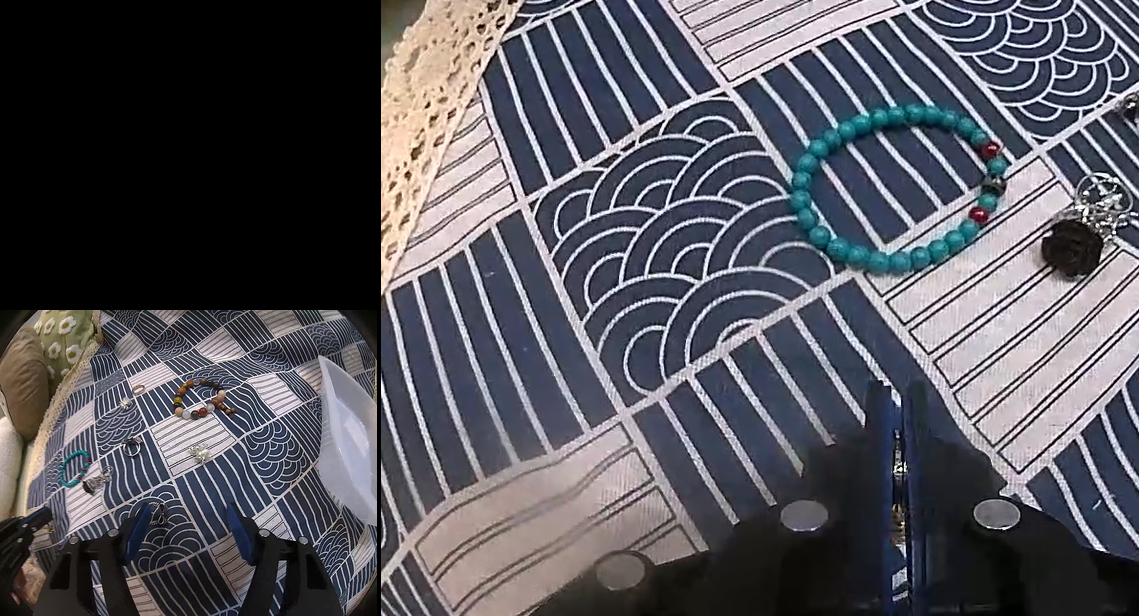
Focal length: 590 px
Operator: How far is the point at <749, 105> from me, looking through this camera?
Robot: Around 17.9 cm
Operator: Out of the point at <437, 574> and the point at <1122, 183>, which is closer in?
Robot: The point at <437, 574>
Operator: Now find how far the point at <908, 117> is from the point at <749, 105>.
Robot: Around 5.0 cm
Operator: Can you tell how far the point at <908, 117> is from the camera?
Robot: Around 17.3 cm
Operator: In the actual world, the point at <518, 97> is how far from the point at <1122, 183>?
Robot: Around 21.1 cm
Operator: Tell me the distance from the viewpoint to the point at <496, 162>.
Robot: Around 17.9 cm
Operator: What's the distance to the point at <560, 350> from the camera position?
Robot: Around 15.8 cm
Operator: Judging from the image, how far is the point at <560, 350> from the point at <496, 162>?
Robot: Around 7.0 cm
